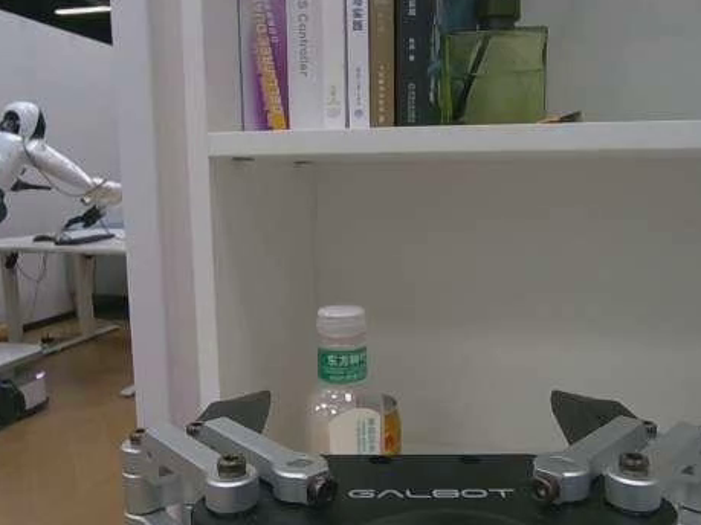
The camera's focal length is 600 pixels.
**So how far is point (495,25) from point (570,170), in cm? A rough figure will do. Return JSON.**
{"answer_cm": 19}

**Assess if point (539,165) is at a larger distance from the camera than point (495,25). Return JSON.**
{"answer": true}

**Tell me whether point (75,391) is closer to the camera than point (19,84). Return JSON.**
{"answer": true}

